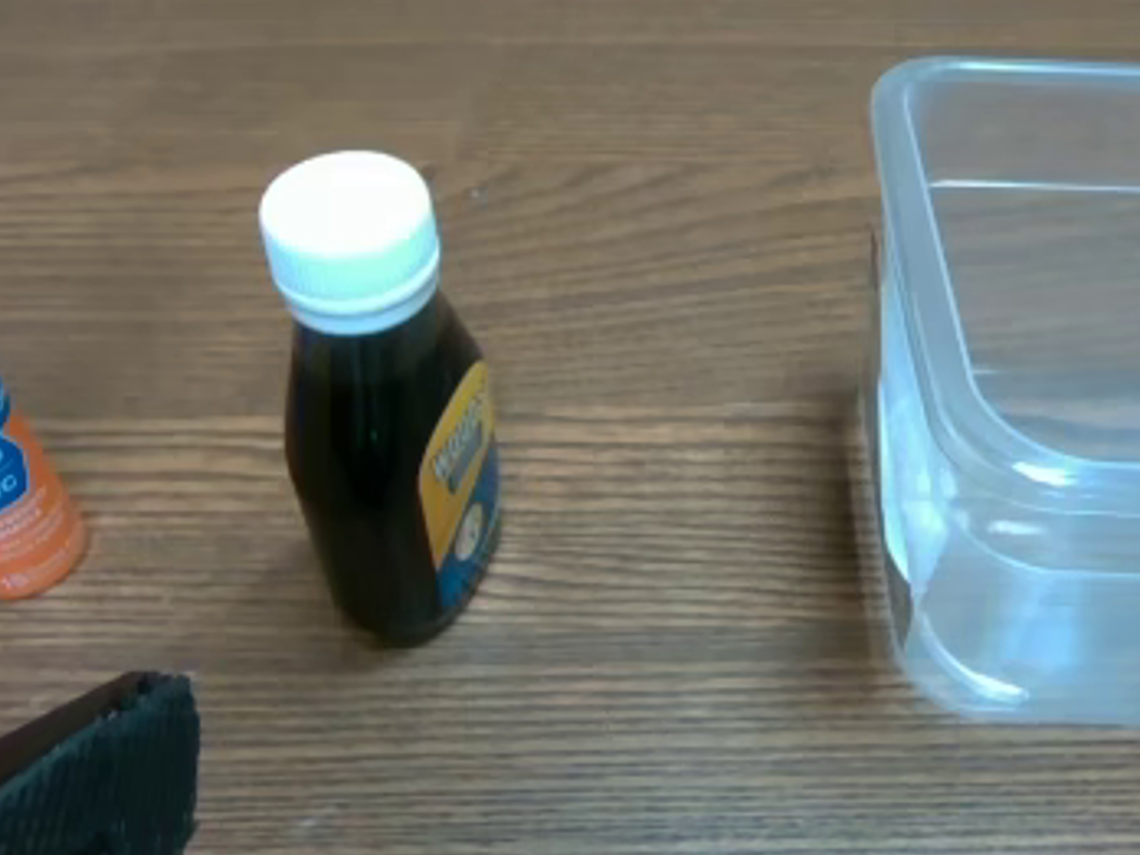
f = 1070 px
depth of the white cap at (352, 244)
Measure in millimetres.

179 millimetres

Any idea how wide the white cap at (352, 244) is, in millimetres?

28 millimetres

